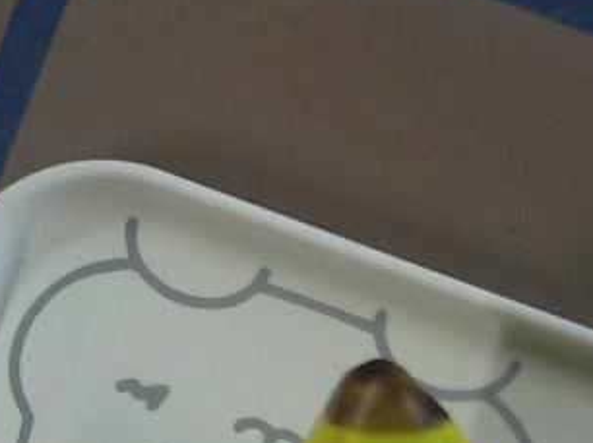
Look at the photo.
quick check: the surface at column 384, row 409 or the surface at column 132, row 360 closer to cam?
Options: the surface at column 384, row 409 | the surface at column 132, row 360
the surface at column 384, row 409
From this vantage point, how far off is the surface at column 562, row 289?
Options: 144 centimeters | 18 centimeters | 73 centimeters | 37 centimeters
18 centimeters
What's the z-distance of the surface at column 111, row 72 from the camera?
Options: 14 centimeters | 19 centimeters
19 centimeters
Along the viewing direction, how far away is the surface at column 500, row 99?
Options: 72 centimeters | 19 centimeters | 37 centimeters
19 centimeters
